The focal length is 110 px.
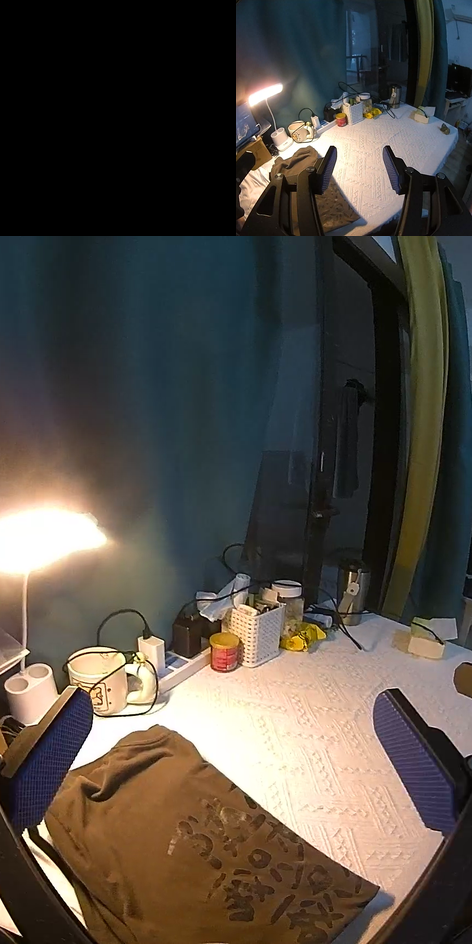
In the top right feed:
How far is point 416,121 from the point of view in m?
0.590

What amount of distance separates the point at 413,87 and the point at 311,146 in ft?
3.812

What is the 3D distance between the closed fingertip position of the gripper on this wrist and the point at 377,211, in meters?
0.261

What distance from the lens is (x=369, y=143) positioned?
0.495m

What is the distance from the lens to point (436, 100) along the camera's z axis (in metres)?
0.937

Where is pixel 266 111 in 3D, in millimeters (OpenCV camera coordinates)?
(-417, -29, 415)

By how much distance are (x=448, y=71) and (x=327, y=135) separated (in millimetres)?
1863

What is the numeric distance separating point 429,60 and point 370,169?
103.6 cm

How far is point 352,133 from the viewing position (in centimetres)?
57.2

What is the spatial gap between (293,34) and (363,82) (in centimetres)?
54.1

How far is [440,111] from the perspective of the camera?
964mm

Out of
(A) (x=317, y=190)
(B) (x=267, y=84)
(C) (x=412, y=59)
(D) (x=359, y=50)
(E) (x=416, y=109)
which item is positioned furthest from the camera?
(C) (x=412, y=59)

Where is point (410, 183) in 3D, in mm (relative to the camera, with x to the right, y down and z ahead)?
(37, 44, 59)

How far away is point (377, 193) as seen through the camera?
289 millimetres

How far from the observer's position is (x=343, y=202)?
0.256 meters

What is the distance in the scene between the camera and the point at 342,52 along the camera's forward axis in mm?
485

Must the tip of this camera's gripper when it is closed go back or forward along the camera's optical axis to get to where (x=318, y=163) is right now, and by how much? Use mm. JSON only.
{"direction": "back", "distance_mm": 40}

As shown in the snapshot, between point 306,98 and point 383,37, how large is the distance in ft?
2.218

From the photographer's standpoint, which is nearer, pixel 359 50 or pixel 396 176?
pixel 396 176

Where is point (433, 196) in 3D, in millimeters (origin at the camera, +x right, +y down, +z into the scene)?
(54, 56, 48)

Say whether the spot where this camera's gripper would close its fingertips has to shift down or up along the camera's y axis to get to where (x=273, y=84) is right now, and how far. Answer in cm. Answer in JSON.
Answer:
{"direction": "up", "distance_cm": 18.0}

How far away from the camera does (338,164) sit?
406 millimetres

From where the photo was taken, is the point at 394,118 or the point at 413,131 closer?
the point at 413,131

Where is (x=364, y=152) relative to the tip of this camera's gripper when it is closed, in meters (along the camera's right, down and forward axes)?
(0.035, 0.107, 0.321)

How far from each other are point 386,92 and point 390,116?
0.282 m

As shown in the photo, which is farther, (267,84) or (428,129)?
(428,129)

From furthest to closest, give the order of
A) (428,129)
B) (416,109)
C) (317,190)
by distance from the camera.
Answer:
(416,109) → (428,129) → (317,190)
